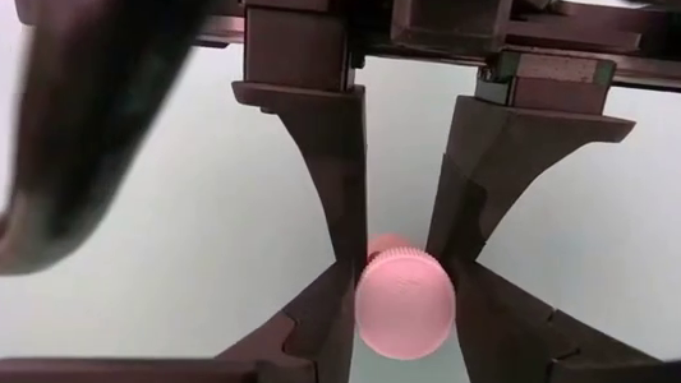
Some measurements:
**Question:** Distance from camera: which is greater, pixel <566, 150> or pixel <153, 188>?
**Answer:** Pixel <153, 188> is farther.

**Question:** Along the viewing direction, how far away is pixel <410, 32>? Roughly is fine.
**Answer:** It's roughly 3 in from the lens.

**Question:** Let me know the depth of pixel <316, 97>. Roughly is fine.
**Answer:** Close to 4 in.

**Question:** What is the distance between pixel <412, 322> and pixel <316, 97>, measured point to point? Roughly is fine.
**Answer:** I get 2 in.

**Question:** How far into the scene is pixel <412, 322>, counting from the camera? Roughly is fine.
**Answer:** Approximately 4 in.

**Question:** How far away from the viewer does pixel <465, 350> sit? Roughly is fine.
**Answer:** It's roughly 4 in from the lens.

